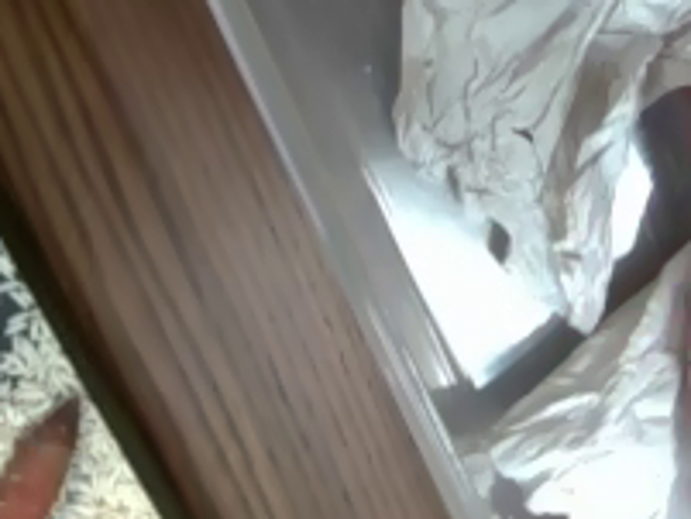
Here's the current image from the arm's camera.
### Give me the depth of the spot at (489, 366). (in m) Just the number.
0.318

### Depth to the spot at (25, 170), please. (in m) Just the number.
0.299

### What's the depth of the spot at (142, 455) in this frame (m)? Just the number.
0.314

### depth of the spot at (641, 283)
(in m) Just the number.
0.298

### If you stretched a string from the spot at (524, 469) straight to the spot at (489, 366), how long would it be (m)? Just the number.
0.036

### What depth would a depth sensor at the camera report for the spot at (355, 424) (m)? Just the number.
0.322

